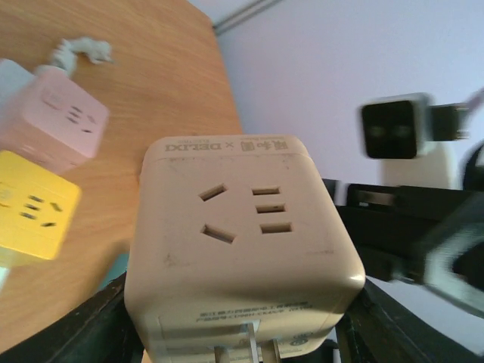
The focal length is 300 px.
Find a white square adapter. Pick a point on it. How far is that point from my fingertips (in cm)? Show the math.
Where the fingertips would meet: at (241, 284), depth ≈ 9.5 cm
White square adapter: at (243, 247), depth ≈ 7.0 cm
Forward = object depth − fingertip depth = 7.0 − 9.5 = -2.5 cm
Right of the fingertips ≈ 0.0 cm
Down from the fingertips ≈ -1.8 cm
Distance = √(forward² + right² + down²) = √((-2.5)² + 0.0² + (-1.8)²) = 3.1 cm
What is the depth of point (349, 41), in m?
0.686
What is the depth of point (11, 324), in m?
0.242
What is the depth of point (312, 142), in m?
0.742
